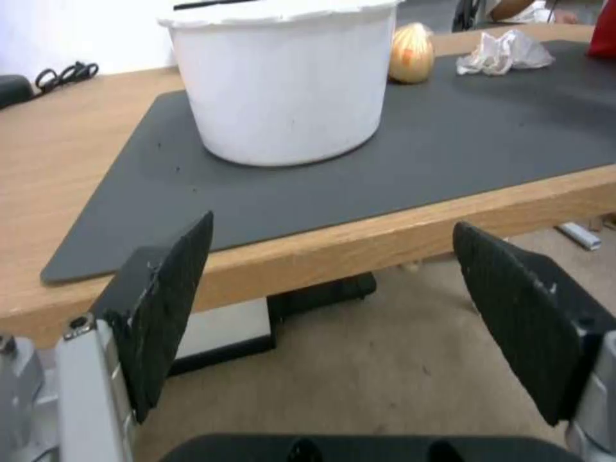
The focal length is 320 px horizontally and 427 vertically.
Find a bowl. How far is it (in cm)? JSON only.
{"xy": [283, 77], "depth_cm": 24.0}
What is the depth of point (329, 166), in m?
0.283
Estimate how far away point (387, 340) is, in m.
1.147
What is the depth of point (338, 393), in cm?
101.7
